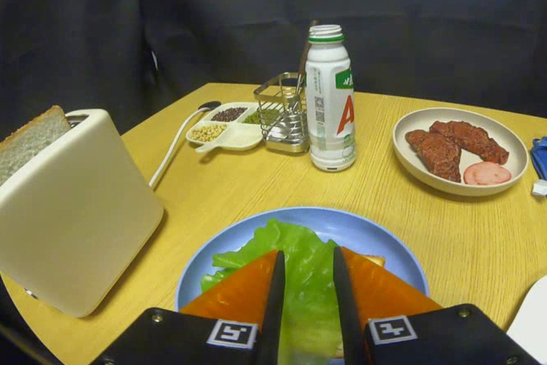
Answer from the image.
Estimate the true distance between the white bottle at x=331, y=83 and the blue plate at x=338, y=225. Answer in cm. 17.2
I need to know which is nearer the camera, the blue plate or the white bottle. blue plate
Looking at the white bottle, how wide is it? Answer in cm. 5.4
